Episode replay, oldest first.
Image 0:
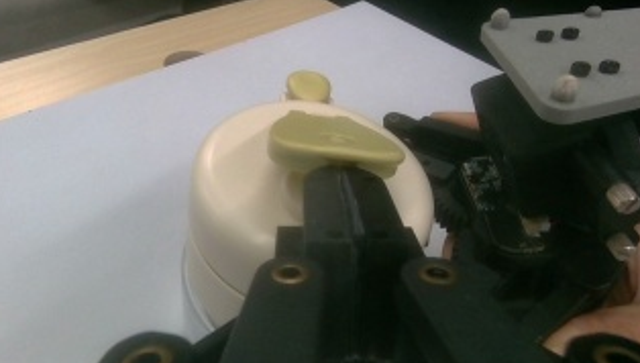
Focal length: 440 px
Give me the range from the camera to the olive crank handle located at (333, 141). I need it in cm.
10.1 centimetres

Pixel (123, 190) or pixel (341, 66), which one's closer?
Pixel (123, 190)

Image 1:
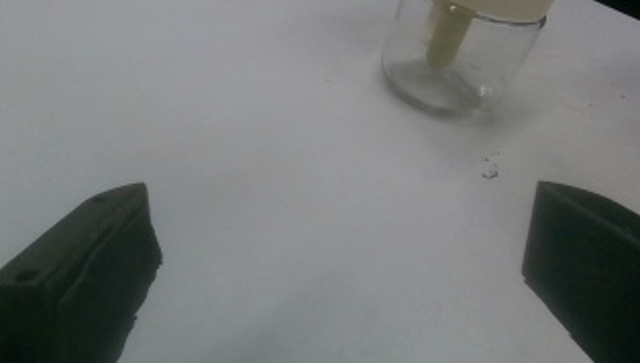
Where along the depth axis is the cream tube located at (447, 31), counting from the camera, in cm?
24.9 centimetres

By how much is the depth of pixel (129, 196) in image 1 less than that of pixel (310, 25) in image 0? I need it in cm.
38.8 centimetres

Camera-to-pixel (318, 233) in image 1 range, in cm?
19.5 centimetres

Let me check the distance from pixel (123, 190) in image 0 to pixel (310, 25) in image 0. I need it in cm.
29.2 centimetres

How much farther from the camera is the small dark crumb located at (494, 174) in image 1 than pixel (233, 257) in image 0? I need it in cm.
15.4 centimetres

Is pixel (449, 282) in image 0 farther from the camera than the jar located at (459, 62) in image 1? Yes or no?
No

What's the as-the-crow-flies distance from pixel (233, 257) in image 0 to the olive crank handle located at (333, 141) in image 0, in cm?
3.5 centimetres

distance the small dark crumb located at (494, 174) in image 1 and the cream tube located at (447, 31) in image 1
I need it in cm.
8.4 centimetres

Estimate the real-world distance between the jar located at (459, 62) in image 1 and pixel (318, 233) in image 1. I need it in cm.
13.8 centimetres

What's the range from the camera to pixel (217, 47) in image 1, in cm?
28.8 centimetres

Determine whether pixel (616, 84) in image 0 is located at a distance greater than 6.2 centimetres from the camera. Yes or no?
Yes

